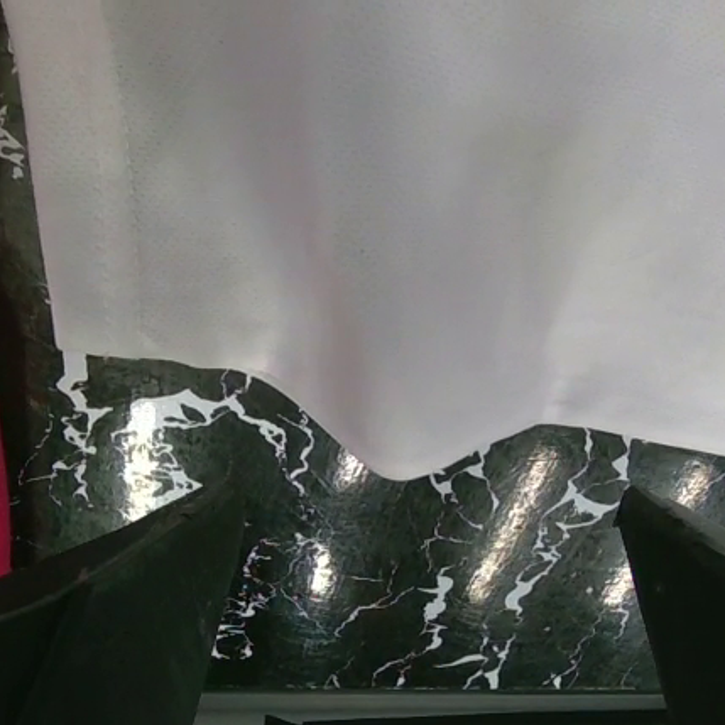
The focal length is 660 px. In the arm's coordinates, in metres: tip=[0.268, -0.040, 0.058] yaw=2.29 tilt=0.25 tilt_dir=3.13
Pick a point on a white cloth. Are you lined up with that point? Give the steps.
White cloth: pixel (470, 220)
Spot straight below the gripper: (406, 372)
Error right in the image ~ 0.016 m
Error up in the image ~ 0.044 m
Image right, in the arm's axes = (cos(yaw), sin(yaw)) = (cos(2.29), sin(2.29)) = (-0.659, 0.752)
Image up, in the arm's axes = (-sin(yaw), cos(yaw)) = (-0.752, -0.659)
Move = error right * image right + error up * image up = 0.016 * (-0.659, 0.752) + 0.044 * (-0.752, -0.659) = (-0.044, -0.017) m
Target = tip + move = (0.268, -0.040) + (-0.044, -0.017) = (0.224, -0.057) m
Length of the move = sqrt((-0.044)**2 + (-0.017)**2) = 0.047 m
Lined up (within 0.02 m)? 0.047 >= 0.02, so no
